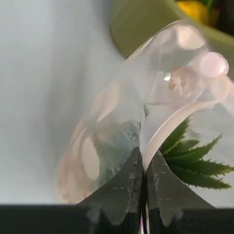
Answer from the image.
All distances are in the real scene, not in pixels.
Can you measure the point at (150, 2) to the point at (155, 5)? 0.8 centimetres.
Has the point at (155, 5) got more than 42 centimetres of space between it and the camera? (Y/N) N.
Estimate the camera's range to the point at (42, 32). 40.7 centimetres.
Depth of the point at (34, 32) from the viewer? 40.2 centimetres.
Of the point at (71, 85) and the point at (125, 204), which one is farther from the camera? The point at (71, 85).
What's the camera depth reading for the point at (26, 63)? 39.2 centimetres.
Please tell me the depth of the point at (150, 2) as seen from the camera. 31.4 centimetres.
